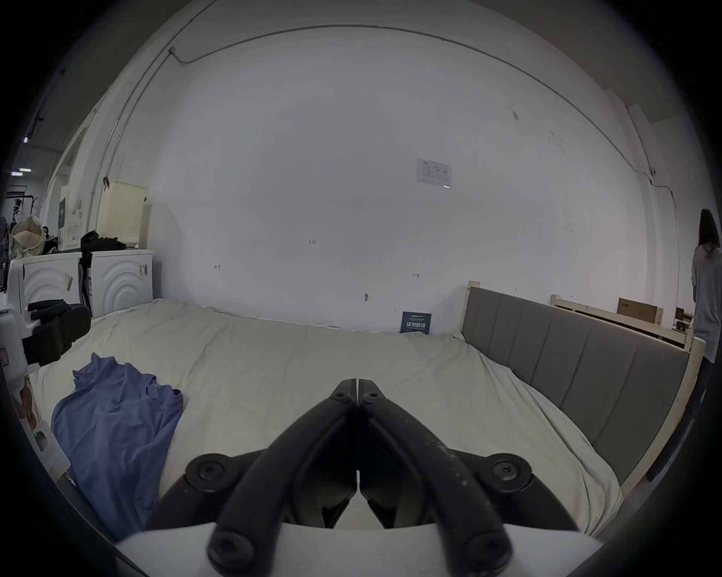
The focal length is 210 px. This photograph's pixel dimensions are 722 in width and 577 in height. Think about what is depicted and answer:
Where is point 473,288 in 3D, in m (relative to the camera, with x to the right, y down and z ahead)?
(0.631, -0.004, 1.100)

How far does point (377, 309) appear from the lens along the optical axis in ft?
4.032

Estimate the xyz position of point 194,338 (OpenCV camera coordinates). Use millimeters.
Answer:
(-672, 199, 677)

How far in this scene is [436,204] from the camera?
1159 millimetres

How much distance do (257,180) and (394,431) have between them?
4.779 ft

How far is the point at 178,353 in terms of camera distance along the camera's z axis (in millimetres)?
539

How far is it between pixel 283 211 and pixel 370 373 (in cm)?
101.4

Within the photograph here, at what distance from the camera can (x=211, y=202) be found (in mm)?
1142

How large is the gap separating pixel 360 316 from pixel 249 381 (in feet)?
2.567

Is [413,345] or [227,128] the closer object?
[413,345]

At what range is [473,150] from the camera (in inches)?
43.46

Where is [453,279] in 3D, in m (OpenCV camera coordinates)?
(0.557, -0.057, 1.212)

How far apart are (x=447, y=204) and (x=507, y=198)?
0.486m

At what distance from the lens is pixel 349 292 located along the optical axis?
3.994 feet

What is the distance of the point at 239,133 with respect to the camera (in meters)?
1.076

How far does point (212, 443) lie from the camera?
0.280 meters

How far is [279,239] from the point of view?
1.180 meters

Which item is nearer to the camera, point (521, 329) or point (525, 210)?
point (521, 329)

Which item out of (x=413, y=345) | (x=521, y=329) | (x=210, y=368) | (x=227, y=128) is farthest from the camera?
(x=227, y=128)

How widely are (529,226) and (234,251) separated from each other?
2.003 meters

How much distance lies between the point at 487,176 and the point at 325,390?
1.509m

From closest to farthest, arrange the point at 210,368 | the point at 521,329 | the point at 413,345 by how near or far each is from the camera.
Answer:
the point at 210,368 < the point at 521,329 < the point at 413,345
